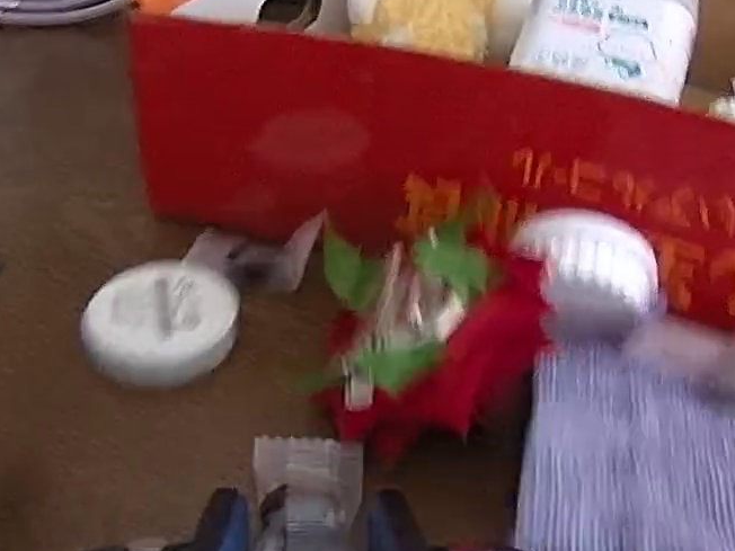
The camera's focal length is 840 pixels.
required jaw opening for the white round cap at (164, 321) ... 0.041 metres
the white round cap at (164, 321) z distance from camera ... 0.217 metres
